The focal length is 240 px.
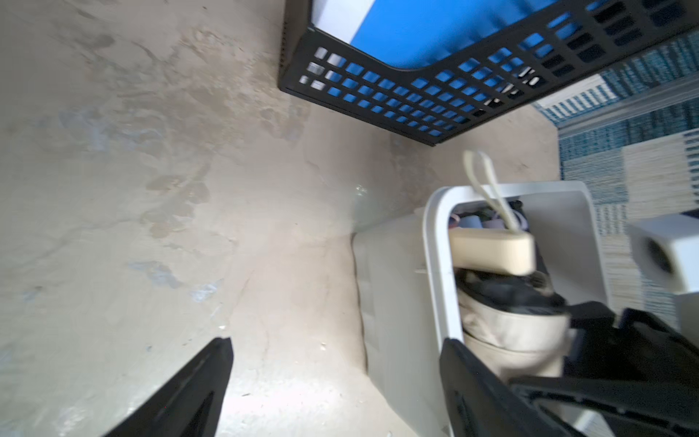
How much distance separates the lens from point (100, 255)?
0.188m

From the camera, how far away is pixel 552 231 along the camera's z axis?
1.059 feet

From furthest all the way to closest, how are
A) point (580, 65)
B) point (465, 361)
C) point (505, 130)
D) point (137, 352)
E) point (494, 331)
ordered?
point (505, 130) → point (580, 65) → point (137, 352) → point (494, 331) → point (465, 361)

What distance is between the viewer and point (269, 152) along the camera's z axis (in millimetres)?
261

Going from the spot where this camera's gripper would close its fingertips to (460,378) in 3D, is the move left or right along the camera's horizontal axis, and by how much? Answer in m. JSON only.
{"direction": "right", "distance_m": 0.043}

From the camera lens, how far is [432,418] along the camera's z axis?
0.602ft

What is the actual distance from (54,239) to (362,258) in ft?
0.843

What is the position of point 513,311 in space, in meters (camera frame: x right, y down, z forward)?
(0.118, 0.062, 0.164)

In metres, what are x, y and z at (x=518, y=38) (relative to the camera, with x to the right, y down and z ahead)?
(0.150, -0.134, 0.202)

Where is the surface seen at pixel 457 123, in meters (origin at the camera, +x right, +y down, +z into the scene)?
(0.161, -0.111, 0.328)

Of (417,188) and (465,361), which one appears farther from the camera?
(417,188)

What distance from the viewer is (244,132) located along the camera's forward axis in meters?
0.251

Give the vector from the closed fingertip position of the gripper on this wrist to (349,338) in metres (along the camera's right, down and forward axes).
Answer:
(0.013, 0.086, 0.186)

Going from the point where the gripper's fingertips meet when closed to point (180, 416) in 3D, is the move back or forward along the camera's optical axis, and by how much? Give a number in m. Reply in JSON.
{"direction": "back", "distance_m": 0.036}

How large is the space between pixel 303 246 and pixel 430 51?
228 mm

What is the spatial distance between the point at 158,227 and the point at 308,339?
0.173 meters

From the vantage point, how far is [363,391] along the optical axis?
0.921 feet

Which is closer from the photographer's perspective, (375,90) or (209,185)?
(209,185)

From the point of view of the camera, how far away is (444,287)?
0.156m

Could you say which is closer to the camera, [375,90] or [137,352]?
[137,352]

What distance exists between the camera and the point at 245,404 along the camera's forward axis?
22.2 centimetres

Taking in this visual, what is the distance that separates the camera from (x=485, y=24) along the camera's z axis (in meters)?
0.222

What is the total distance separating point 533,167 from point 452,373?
63.0cm

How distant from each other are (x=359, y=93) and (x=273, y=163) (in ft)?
0.395

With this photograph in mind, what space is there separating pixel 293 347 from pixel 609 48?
380mm

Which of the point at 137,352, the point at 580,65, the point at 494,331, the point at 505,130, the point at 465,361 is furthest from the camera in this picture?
the point at 505,130

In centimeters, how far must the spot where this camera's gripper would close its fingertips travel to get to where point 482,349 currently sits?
13.3
